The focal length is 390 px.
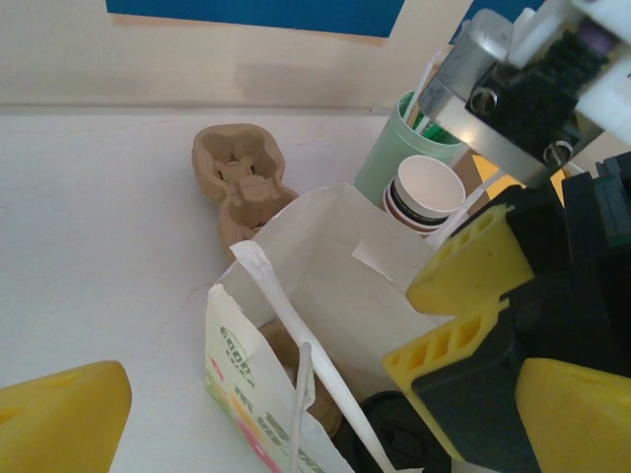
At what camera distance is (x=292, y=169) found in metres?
0.599

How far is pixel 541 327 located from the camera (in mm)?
94

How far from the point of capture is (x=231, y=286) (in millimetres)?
220

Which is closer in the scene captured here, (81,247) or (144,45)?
(81,247)

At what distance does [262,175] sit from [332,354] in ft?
0.810

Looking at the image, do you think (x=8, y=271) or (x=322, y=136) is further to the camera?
(x=322, y=136)

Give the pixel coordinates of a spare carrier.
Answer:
(237, 177)

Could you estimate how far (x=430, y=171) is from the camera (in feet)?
1.565

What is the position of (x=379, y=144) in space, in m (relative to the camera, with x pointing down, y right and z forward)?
(-0.127, 0.088, 0.540)

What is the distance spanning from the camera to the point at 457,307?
0.181 m

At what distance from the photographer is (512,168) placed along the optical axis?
9.7 centimetres

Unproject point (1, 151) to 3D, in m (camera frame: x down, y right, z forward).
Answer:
(-0.107, -0.399, 0.486)

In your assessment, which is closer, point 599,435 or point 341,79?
point 599,435

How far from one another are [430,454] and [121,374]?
28.1cm

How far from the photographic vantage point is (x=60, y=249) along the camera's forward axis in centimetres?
43.9

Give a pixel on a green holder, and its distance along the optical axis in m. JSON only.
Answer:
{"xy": [386, 163], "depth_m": 0.530}

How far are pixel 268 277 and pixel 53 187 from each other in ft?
1.388

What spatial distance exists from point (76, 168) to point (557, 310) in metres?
0.562

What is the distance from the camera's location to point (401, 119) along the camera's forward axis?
18.94 inches
